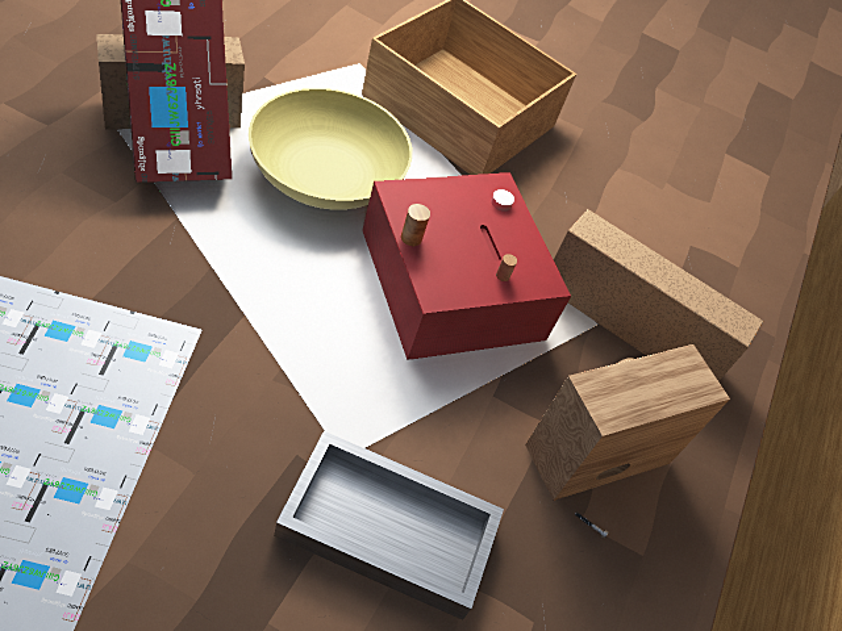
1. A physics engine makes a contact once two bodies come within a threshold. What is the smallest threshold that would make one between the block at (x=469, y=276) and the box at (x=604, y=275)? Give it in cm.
2
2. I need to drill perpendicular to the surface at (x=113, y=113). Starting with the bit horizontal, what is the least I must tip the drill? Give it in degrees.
0
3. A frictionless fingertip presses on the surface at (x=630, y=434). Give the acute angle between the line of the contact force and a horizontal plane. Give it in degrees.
1
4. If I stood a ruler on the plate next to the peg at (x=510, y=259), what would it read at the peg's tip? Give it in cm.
2
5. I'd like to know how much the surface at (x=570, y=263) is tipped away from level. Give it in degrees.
90
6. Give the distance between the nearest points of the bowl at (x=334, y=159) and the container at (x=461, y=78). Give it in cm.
4
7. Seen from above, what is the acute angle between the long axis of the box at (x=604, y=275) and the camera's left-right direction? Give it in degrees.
35
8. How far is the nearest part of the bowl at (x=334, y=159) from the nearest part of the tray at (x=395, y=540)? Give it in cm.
24
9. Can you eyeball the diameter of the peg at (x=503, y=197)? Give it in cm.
2
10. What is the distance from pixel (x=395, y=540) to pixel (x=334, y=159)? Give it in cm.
43
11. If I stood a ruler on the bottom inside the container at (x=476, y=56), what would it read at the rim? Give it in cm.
7
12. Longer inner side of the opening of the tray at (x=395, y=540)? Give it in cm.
14
